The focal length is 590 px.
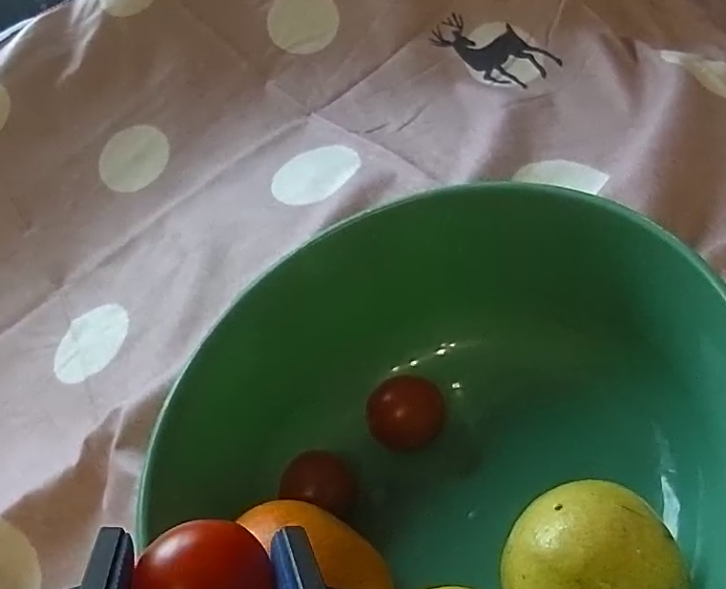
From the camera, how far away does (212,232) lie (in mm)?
405

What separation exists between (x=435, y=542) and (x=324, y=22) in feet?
1.448

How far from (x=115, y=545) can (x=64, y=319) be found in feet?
1.179

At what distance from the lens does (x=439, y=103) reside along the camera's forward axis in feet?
1.438

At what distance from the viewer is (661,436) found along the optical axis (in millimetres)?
194

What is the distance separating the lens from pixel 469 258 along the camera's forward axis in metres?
0.235

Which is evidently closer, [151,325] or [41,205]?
[151,325]

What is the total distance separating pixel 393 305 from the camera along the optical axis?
9.70 inches

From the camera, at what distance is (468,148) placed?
37.6cm

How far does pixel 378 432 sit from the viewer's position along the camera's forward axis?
0.770ft

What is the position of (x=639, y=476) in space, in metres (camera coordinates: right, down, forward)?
(0.106, 0.060, 0.193)

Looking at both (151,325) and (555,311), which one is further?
(151,325)

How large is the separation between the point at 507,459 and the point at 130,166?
40.3cm

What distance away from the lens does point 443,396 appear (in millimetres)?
245

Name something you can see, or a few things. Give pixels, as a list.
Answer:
- green bowl (712, 332)

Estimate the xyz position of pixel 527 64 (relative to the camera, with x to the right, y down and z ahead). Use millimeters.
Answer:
(142, -187, 443)

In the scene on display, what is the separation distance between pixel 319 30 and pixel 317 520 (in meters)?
0.441

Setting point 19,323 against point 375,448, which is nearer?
point 375,448
